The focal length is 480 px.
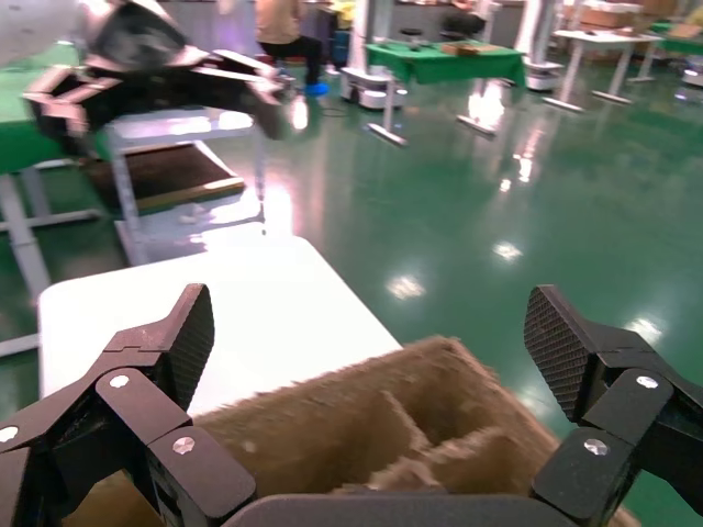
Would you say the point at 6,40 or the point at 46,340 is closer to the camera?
the point at 6,40

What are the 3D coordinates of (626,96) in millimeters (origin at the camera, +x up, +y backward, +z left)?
(1935, -5608, -3174)

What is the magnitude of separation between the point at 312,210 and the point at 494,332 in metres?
1.327

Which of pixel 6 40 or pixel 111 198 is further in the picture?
pixel 111 198

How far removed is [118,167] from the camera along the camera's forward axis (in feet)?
4.848

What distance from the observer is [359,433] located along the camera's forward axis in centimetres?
49.2

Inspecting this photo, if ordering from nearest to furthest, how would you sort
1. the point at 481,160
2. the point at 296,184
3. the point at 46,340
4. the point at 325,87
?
the point at 46,340, the point at 296,184, the point at 481,160, the point at 325,87

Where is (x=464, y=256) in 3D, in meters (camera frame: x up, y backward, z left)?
(0.037, -2.521, -0.585)

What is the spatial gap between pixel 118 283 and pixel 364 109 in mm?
4107

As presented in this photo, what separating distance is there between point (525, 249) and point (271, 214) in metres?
1.433

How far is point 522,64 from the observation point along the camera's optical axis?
4021mm

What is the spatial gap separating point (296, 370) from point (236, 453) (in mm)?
416

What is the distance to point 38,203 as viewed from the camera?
2.268m

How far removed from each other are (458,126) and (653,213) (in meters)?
1.850

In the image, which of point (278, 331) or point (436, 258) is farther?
point (436, 258)

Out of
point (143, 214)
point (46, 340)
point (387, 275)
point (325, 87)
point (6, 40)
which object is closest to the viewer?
point (6, 40)

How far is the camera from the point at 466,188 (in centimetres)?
326.3

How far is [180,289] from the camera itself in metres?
1.001

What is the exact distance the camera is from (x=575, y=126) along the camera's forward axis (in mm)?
4504

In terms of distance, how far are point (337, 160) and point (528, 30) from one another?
12.603 ft

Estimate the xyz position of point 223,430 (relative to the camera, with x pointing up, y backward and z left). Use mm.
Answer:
(-142, -401, 109)

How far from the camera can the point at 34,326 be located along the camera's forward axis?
174.2 cm

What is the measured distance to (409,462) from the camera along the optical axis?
15.83 inches
